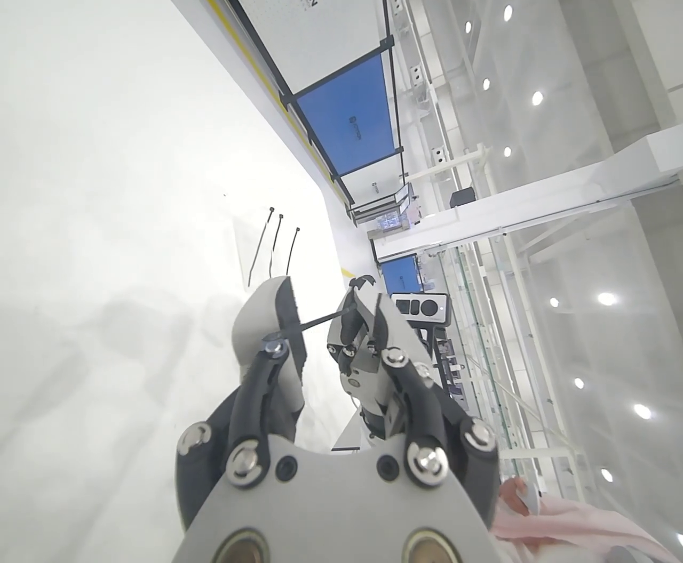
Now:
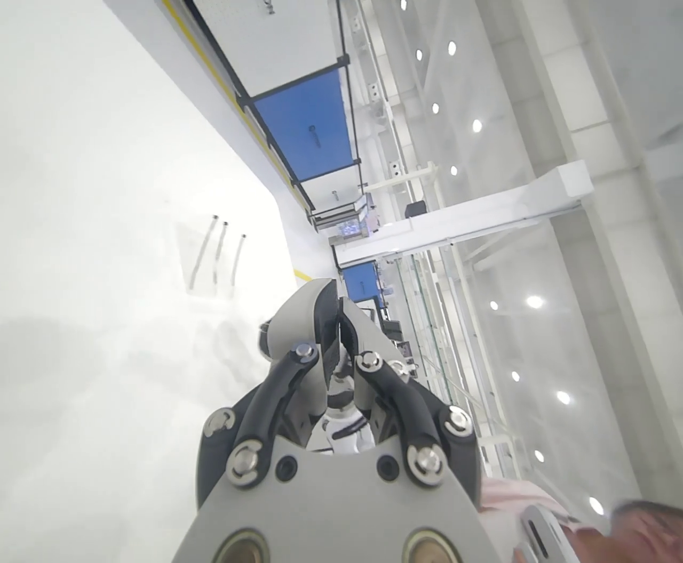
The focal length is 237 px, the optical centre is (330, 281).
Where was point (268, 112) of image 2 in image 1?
[309, 108]
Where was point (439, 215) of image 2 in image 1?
[490, 202]
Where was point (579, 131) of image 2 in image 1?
[676, 89]
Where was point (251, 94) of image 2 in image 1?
[293, 91]
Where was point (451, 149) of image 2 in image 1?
[505, 128]
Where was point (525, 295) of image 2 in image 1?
[595, 291]
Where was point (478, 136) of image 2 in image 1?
[539, 110]
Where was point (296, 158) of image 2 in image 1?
[334, 150]
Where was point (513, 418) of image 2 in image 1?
[575, 430]
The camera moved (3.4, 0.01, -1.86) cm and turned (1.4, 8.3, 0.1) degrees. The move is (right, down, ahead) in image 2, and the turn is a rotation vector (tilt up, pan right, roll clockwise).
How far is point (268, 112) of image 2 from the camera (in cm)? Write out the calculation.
In image 1: (309, 108)
Lens distortion: small
With the camera's turn undone = (309, 108) rotated by (-1.4, -8.3, -0.1) degrees = (274, 113)
Shift in x = 274 - 268 = 6 px, too small to triangulate
Estimated depth ≈ 206.0 cm
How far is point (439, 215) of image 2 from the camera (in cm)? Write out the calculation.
In image 1: (490, 202)
Lens distortion: small
With the camera's turn undone = (490, 202) rotated by (-1.4, -8.3, -0.1) degrees = (443, 214)
Shift in x = 443 - 439 = 4 px, too small to triangulate
Estimated depth ≈ 305.7 cm
